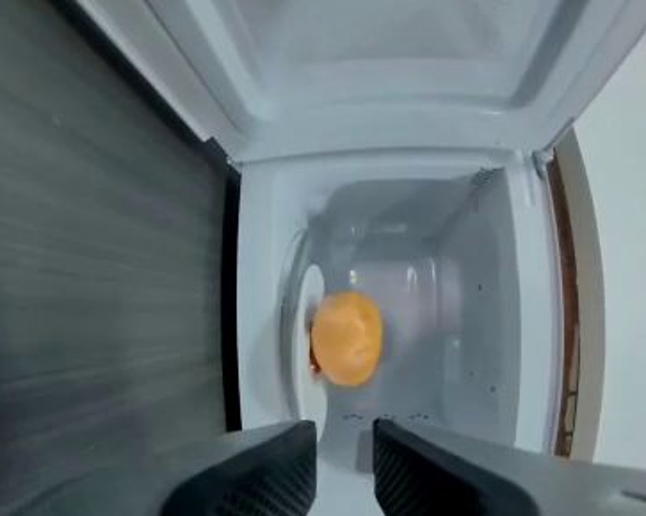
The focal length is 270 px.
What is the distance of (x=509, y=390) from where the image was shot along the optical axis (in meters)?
0.159

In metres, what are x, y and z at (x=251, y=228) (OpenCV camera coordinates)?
(-0.054, -0.023, 0.204)

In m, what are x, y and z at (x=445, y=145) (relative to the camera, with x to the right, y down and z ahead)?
(0.085, -0.083, 0.175)

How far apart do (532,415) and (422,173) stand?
0.207m

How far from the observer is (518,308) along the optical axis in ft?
0.524

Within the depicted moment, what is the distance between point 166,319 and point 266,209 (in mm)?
105

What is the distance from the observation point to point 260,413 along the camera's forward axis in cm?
17.9

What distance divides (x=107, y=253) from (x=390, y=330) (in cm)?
40.7

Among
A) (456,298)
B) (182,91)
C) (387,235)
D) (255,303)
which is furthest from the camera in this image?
(387,235)

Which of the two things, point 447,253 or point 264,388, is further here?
point 447,253

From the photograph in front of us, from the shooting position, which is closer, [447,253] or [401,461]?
[401,461]

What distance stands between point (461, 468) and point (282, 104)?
0.194m

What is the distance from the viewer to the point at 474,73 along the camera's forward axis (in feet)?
0.405

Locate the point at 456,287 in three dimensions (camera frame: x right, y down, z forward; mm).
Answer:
(188, 39, 348)

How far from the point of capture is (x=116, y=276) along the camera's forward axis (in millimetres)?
121

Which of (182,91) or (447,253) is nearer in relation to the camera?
(182,91)

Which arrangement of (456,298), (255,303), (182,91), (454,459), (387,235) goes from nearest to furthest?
(454,459), (182,91), (255,303), (456,298), (387,235)

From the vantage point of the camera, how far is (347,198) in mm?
307

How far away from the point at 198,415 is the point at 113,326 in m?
0.090

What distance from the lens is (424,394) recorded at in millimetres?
397

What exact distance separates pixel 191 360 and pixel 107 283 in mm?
78

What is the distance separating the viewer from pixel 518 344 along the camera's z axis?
0.511 feet

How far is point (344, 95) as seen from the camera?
149 millimetres
